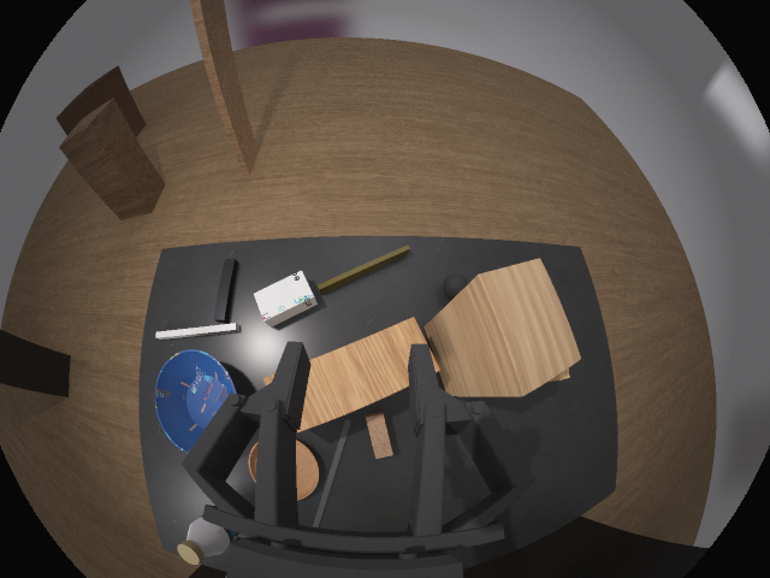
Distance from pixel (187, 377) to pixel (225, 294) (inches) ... 6.1
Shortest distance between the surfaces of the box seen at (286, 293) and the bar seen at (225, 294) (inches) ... 2.2
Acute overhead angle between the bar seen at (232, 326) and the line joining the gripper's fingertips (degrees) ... 11
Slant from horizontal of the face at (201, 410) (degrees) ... 0
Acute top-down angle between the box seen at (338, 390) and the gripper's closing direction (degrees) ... 25
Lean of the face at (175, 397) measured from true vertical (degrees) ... 39
